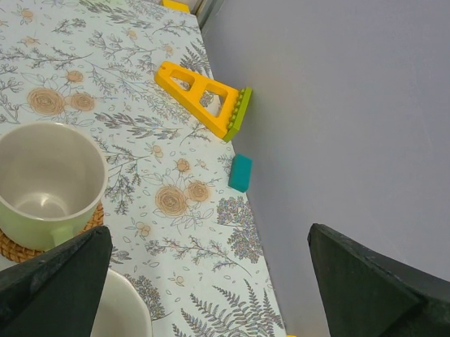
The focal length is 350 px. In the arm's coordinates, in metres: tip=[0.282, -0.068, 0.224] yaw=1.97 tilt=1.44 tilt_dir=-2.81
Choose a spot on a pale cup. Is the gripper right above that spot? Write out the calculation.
Pale cup: pixel (119, 332)
Spot straight below the gripper: (141, 291)
Offset right in the image ≈ -0.002 m
Offset up in the image ≈ -0.020 m
Image right, in the arm's axes = (cos(yaw), sin(yaw)) = (cos(1.97), sin(1.97)) = (-0.389, 0.921)
Image up, in the arm's axes = (-sin(yaw), cos(yaw)) = (-0.921, -0.389)
Move = offset right × image right + offset up × image up = -0.002 × (-0.389, 0.921) + (-0.020) × (-0.921, -0.389) = (0.019, 0.006) m
Goal = tip + move = (0.282, -0.068) + (0.019, 0.006) = (0.301, -0.062) m
Distance to move = √(0.019² + 0.006²) = 0.01992 m
Lined up (within 0.02 m)? 0.01992 < 0.02, so yes
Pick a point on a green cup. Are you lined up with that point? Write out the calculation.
Green cup: pixel (46, 182)
Spot straight below the gripper: (141, 291)
Offset right in the image ≈ -0.076 m
Offset up in the image ≈ 0.107 m
Image right, in the arm's axes = (cos(yaw), sin(yaw)) = (cos(1.97), sin(1.97)) = (-0.389, 0.921)
Image up, in the arm's axes = (-sin(yaw), cos(yaw)) = (-0.921, -0.389)
Move = offset right × image right + offset up × image up = -0.076 × (-0.389, 0.921) + 0.107 × (-0.921, -0.389) = (-0.069, -0.112) m
Goal = tip + move = (0.282, -0.068) + (-0.069, -0.112) = (0.213, -0.180) m
Distance to move = √((-0.069)² + (-0.112)²) = 0.132 m
Lined up (within 0.02 m)? 0.132 ≥ 0.02, so no
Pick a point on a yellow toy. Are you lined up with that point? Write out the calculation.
Yellow toy: pixel (205, 97)
Spot straight below the gripper: (141, 291)
Offset right in the image ≈ 0.095 m
Offset up in the image ≈ 0.329 m
Image right, in the arm's axes = (cos(yaw), sin(yaw)) = (cos(1.97), sin(1.97)) = (-0.389, 0.921)
Image up, in the arm's axes = (-sin(yaw), cos(yaw)) = (-0.921, -0.389)
Move = offset right × image right + offset up × image up = 0.095 × (-0.389, 0.921) + 0.329 × (-0.921, -0.389) = (-0.340, -0.040) m
Goal = tip + move = (0.282, -0.068) + (-0.340, -0.040) = (-0.058, -0.108) m
Distance to move = √((-0.340)² + (-0.040)²) = 0.342 m
Lined up (within 0.02 m)? 0.342 ≥ 0.02, so no
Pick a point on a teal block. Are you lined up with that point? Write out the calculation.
Teal block: pixel (240, 171)
Spot straight below the gripper: (141, 291)
Offset right in the image ≈ 0.147 m
Offset up in the image ≈ 0.206 m
Image right, in the arm's axes = (cos(yaw), sin(yaw)) = (cos(1.97), sin(1.97)) = (-0.389, 0.921)
Image up, in the arm's axes = (-sin(yaw), cos(yaw)) = (-0.921, -0.389)
Move = offset right × image right + offset up × image up = 0.147 × (-0.389, 0.921) + 0.206 × (-0.921, -0.389) = (-0.247, 0.055) m
Goal = tip + move = (0.282, -0.068) + (-0.247, 0.055) = (0.035, -0.013) m
Distance to move = √((-0.247)² + 0.055²) = 0.253 m
Lined up (within 0.02 m)? 0.253 ≥ 0.02, so no
